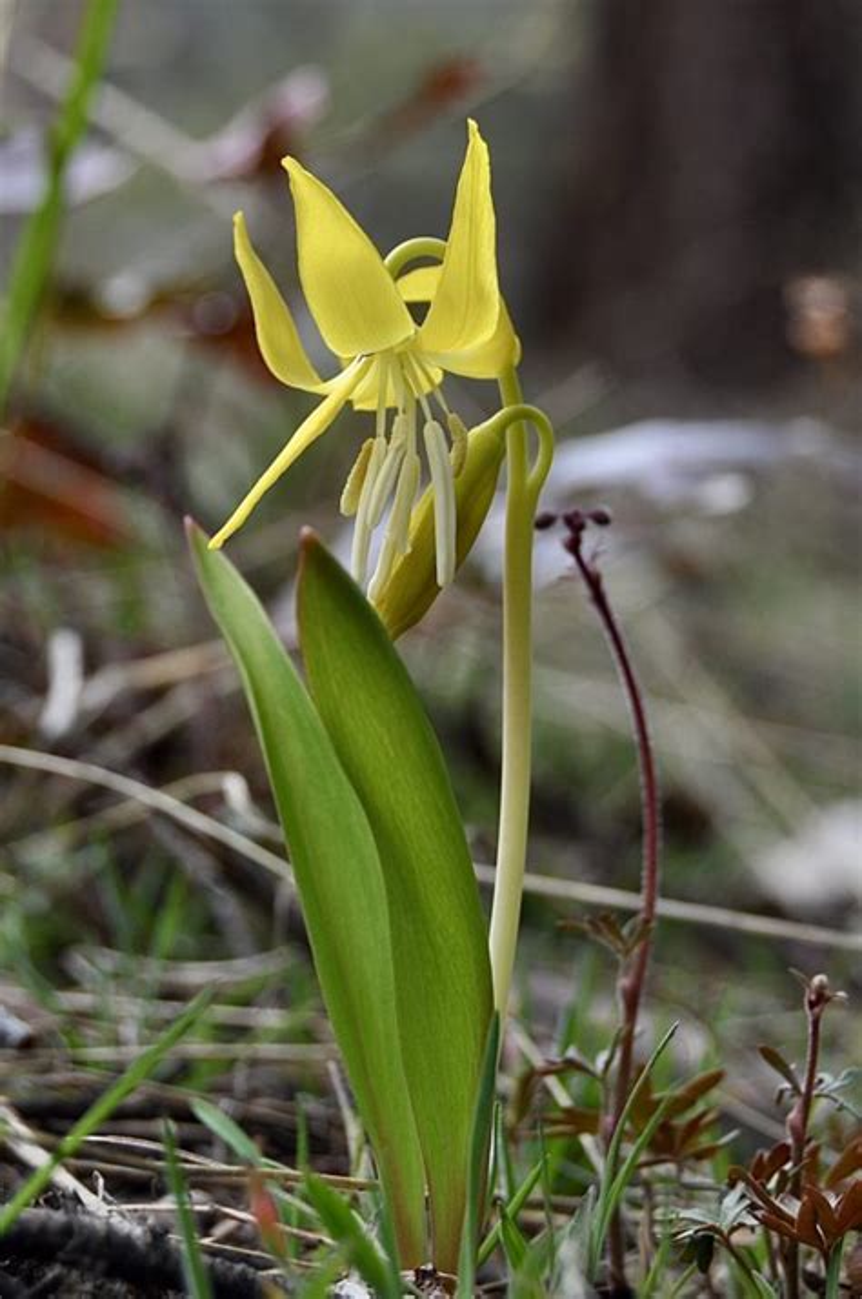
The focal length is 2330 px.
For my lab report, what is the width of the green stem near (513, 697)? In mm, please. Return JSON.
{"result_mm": 4}
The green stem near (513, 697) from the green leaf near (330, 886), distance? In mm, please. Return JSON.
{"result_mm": 36}
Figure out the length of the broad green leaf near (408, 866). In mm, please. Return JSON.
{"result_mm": 98}
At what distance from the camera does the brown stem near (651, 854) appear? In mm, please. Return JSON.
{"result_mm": 342}
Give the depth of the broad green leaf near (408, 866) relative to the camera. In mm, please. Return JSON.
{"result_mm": 307}
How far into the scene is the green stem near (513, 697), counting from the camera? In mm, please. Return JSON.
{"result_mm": 317}
